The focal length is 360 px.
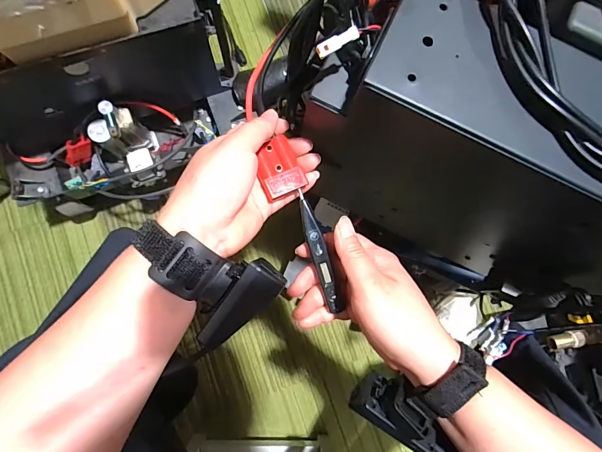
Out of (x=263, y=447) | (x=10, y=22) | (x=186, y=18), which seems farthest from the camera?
(x=263, y=447)

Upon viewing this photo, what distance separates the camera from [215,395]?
0.745m

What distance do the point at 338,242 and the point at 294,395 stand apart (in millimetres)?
596

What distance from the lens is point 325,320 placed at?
1.003 feet

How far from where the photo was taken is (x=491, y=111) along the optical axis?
210 mm

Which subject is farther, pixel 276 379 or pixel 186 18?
pixel 276 379

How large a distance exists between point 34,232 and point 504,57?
0.890 metres

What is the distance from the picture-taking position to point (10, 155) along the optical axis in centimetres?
58.4

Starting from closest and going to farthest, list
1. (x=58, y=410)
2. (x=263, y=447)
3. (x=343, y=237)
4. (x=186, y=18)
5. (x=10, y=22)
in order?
1. (x=58, y=410)
2. (x=343, y=237)
3. (x=10, y=22)
4. (x=186, y=18)
5. (x=263, y=447)

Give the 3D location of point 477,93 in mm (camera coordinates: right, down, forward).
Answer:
(104, -78, 209)

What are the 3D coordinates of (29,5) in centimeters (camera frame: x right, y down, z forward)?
(-24.9, -20.2, 32.7)

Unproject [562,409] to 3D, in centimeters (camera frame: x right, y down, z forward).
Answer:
(25.6, 17.9, 34.8)

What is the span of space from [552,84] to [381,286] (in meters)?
0.159

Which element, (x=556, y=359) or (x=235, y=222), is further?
(x=556, y=359)

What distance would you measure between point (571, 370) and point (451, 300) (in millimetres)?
258

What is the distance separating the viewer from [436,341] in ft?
0.812

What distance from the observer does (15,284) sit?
749 mm

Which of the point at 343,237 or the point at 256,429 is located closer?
the point at 343,237

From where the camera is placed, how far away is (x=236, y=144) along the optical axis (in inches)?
9.41

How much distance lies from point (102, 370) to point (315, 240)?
0.560 feet

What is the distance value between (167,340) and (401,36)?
23.6 centimetres

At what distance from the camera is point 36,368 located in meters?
0.200

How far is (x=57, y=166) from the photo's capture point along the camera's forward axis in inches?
24.59
